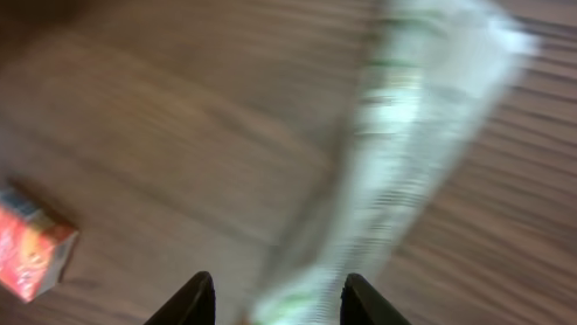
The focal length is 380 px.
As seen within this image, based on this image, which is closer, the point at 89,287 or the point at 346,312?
the point at 346,312

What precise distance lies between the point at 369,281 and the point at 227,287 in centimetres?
9.1

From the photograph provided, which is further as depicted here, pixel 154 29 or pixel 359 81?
pixel 154 29

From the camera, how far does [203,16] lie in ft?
0.697

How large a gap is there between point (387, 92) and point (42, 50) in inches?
8.71

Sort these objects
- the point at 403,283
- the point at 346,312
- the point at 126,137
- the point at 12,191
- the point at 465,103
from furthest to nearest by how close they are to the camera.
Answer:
1. the point at 12,191
2. the point at 126,137
3. the point at 403,283
4. the point at 465,103
5. the point at 346,312

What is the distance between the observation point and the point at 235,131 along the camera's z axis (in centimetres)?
22.2

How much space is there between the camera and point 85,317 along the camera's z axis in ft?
0.923

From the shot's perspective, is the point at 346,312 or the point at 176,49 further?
the point at 176,49

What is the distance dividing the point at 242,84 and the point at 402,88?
0.087 metres

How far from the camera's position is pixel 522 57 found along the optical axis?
182 mm

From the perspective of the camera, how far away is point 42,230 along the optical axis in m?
0.252

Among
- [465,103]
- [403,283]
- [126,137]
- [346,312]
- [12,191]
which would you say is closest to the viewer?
[346,312]

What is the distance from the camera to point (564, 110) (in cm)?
18.2

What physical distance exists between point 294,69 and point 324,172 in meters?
0.059

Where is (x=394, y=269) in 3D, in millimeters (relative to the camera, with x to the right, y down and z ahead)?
(60, 61, 218)

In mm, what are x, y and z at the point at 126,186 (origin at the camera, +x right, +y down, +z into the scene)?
(-108, 16, 248)

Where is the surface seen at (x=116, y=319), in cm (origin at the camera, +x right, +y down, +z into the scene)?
(-12.7, 11.5, 27.5)

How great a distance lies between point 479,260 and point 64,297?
11.29 inches

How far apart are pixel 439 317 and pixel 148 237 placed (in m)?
0.187

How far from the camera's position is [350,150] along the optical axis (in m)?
0.209

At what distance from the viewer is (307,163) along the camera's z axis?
217 mm

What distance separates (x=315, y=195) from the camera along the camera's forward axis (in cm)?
22.0
